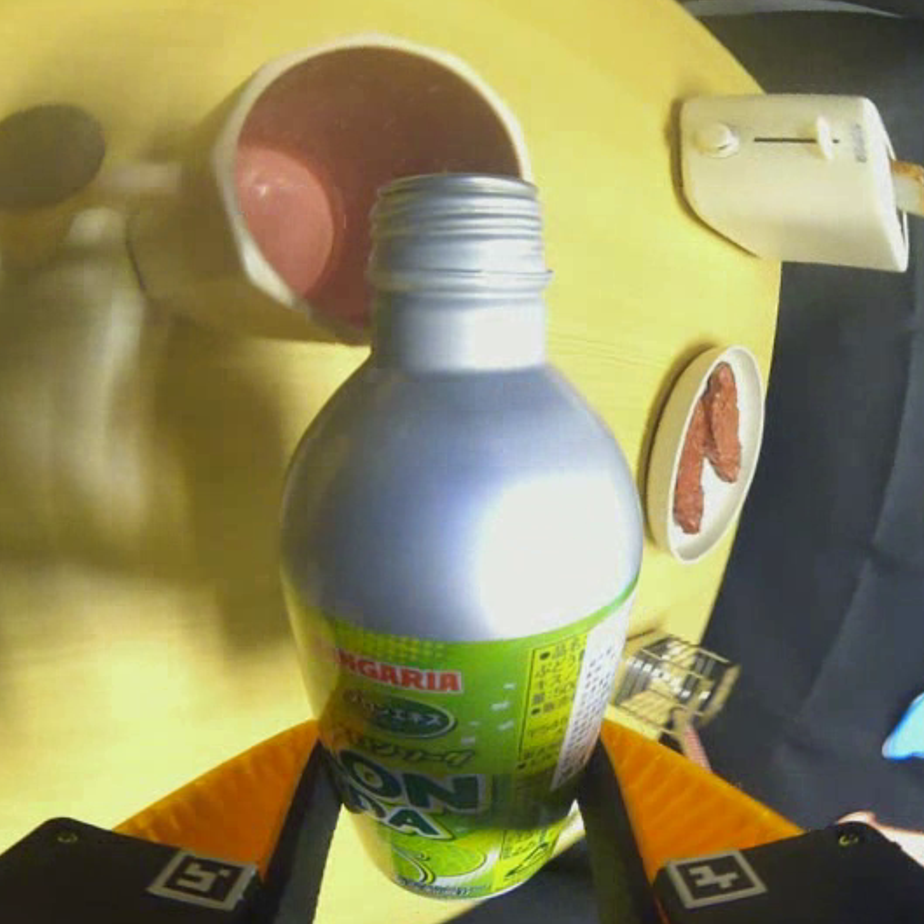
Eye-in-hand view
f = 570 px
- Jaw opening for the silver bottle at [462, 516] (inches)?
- 2.2 inches
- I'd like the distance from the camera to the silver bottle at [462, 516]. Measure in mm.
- 75 millimeters
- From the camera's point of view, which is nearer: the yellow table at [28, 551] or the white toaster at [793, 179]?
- The yellow table
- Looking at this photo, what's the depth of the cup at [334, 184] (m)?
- 0.202 meters
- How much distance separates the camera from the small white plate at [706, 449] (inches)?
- 18.6 inches
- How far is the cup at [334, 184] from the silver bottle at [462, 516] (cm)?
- 20.8 centimeters
